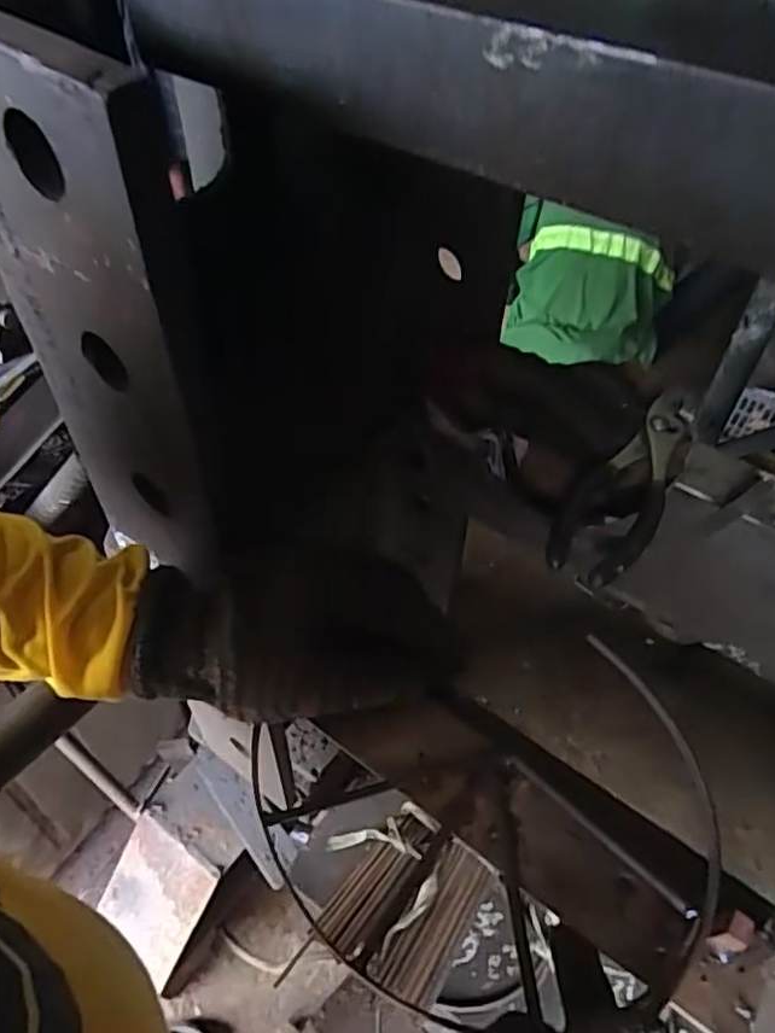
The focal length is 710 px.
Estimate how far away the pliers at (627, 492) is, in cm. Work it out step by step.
Opposite edges: (675, 397), (555, 569)
Physical size parallel to the image plane ≈ 14.1 cm
Apparent size = √((675 − 555)² + (569 − 397)²) = 210 px
Distance = focal length × physical size / apparent size = 710 × 14.1 / 210 = 47.7 cm
